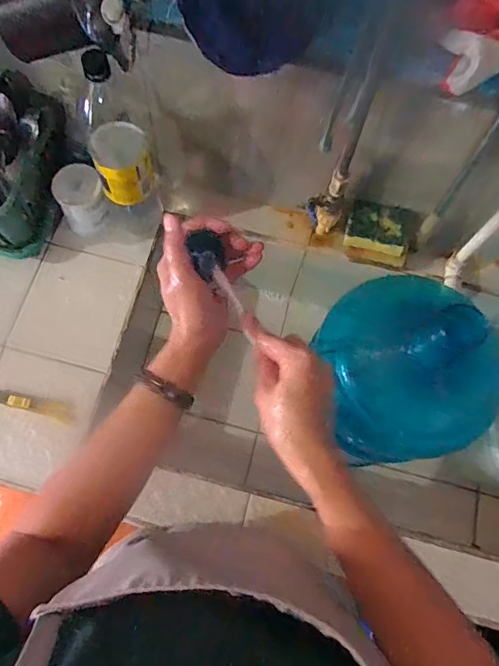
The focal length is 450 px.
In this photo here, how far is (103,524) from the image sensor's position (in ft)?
1.252

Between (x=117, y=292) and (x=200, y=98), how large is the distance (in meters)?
0.328

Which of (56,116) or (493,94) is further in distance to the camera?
(56,116)

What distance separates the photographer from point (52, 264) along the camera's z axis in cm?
76.6

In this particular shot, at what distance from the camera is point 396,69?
0.523m

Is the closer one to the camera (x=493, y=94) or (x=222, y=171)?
(x=493, y=94)

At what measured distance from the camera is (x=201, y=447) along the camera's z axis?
873 mm

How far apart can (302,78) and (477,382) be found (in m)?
0.444

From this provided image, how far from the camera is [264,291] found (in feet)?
3.233

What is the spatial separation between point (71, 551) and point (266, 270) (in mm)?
629

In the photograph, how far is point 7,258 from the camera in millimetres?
743

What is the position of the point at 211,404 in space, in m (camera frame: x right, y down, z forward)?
(-0.076, 0.141, 0.877)

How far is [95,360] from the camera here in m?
0.733

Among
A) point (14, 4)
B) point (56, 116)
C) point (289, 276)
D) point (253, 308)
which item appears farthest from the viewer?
point (253, 308)

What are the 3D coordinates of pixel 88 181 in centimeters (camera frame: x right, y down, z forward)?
(-25.8, -24.2, 71.5)

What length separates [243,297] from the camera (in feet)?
3.220

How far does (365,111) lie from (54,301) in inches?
21.86

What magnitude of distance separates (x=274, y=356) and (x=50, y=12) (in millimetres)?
479

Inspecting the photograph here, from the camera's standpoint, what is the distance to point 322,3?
473 millimetres

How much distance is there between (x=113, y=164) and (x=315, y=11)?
1.046 feet

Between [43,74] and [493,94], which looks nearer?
[493,94]

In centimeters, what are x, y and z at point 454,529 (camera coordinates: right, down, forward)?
(38.0, 36.7, 85.2)

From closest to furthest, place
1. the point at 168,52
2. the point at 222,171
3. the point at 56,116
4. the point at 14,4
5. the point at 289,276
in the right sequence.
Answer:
1. the point at 14,4
2. the point at 168,52
3. the point at 56,116
4. the point at 222,171
5. the point at 289,276
